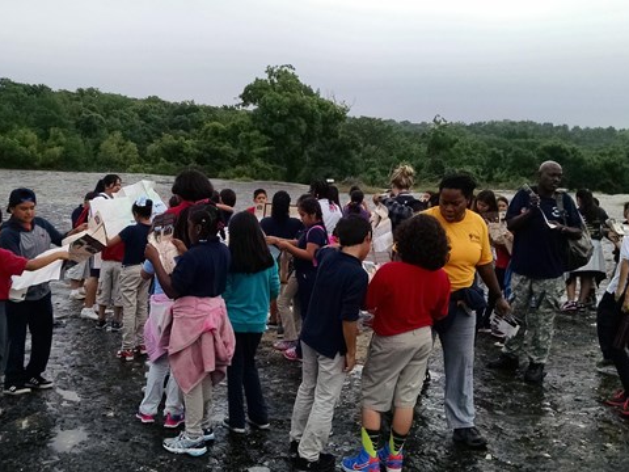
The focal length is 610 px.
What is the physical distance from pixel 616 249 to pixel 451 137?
4010 centimetres

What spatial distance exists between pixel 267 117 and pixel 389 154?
13992 millimetres

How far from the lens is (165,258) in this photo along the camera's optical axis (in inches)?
180

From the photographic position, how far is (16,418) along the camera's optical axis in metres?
4.73

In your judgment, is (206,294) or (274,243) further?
(274,243)

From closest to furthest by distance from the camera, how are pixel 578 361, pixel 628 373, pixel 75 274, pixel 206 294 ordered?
1. pixel 206 294
2. pixel 628 373
3. pixel 578 361
4. pixel 75 274

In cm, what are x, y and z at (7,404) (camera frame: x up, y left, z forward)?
(-138, 251, 497)

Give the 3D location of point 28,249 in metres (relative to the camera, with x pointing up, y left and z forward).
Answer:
(-0.11, 2.39, 5.08)

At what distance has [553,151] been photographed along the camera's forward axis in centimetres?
5186

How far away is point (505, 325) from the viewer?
5.44 meters

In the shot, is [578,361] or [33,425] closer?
[33,425]

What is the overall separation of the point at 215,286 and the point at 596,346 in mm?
5482

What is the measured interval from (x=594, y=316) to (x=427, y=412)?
4.94 metres

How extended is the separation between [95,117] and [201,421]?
55.1 m

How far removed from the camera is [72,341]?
676 centimetres

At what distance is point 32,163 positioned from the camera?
43110mm

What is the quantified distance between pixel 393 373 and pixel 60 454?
93.6 inches

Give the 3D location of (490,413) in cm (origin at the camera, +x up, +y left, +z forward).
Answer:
(-154, -153, 532)

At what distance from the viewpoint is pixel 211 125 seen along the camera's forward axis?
41.9m

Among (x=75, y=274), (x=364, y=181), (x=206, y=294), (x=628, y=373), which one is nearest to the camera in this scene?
(x=206, y=294)

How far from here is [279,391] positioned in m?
5.64

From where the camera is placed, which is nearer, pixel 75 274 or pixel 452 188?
pixel 452 188

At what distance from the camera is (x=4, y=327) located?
4.60m
